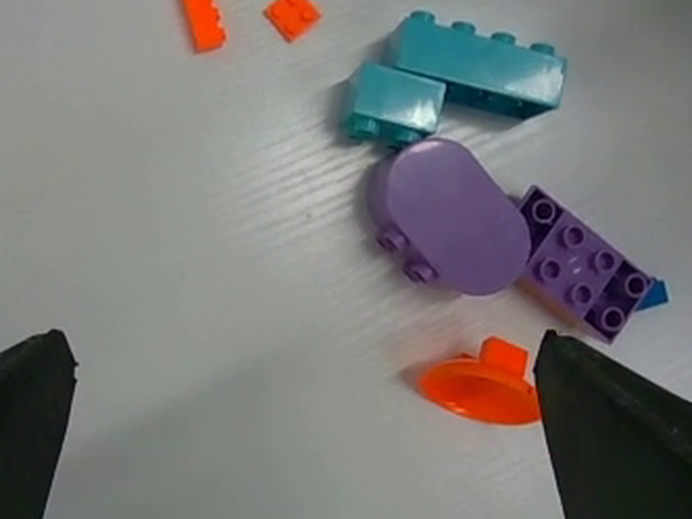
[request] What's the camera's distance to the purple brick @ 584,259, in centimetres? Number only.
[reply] 31.7
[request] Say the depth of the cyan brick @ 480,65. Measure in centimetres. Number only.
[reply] 29.7
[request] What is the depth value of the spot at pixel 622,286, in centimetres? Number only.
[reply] 31.8
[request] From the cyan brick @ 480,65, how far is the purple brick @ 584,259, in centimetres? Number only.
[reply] 8.5
